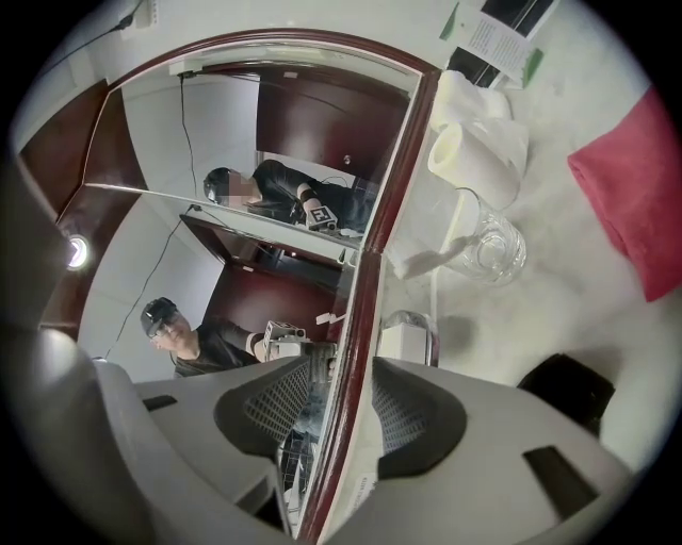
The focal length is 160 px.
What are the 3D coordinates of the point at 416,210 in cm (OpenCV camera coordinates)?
(10.9, -9.8, 21.7)

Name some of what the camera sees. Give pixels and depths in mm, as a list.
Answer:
- soap dish (412, 316): 150 mm

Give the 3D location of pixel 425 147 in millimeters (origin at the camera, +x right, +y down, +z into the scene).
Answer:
(123, -192, 186)

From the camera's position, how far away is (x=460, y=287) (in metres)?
0.19

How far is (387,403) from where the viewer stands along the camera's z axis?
83 mm

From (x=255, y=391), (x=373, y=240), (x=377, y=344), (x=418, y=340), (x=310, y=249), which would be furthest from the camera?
(x=310, y=249)

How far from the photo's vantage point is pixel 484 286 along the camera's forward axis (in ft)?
0.52

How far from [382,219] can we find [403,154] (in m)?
0.11

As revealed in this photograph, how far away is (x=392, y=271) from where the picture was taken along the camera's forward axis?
0.781 feet

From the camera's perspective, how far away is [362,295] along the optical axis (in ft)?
0.71

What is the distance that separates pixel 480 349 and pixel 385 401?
137mm

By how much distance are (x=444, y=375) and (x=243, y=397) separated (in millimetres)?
96

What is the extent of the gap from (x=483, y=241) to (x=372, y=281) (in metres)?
0.15

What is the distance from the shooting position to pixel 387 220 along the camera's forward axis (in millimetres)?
228

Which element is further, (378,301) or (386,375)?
(378,301)

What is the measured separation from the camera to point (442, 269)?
238mm

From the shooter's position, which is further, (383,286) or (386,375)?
(383,286)

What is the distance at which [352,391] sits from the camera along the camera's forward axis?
16.9cm
